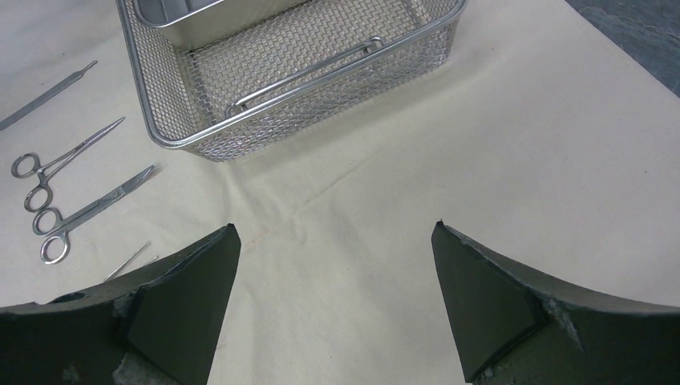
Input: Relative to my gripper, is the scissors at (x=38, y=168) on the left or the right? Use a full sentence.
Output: The scissors at (x=38, y=168) lies to the gripper's left.
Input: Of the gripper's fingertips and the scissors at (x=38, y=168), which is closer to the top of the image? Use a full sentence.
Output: The scissors at (x=38, y=168) is closer to the top edge than the gripper's fingertips.
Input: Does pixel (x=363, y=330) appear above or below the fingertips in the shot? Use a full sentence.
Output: Pixel (x=363, y=330) appears below the fingertips in the shot.
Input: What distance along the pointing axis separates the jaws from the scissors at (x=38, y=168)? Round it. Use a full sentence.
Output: The approach depth from the fingertips to the scissors at (x=38, y=168) is about 6 in.
